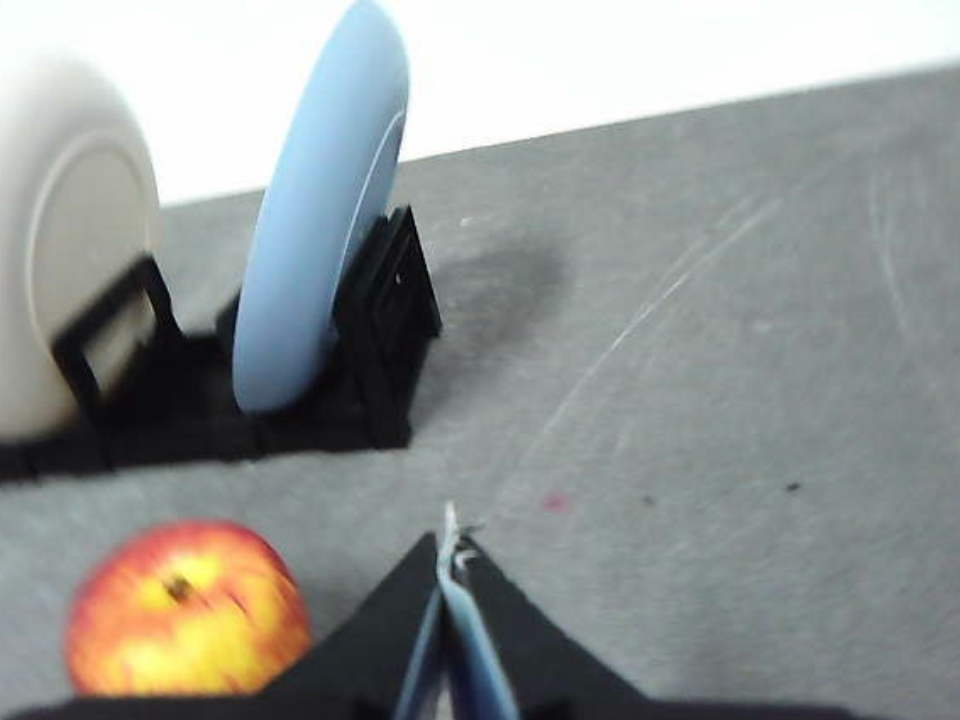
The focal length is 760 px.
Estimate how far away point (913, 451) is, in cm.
29.2
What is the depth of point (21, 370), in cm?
35.7
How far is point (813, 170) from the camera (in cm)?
51.9
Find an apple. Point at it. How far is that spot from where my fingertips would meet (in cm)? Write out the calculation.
Where the fingertips would meet: pixel (448, 551), depth ≈ 13.4 cm
Apple: pixel (185, 607), depth ≈ 22.4 cm
Ahead = object depth − fingertip depth = 22.4 − 13.4 = 9.0 cm
Right of the fingertips ≈ -7.7 cm
Down from the fingertips ≈ 3.4 cm
Total distance = √(ahead² + right² + down²) = √(9.0² + (-7.7)² + 3.4²) = 12.3 cm
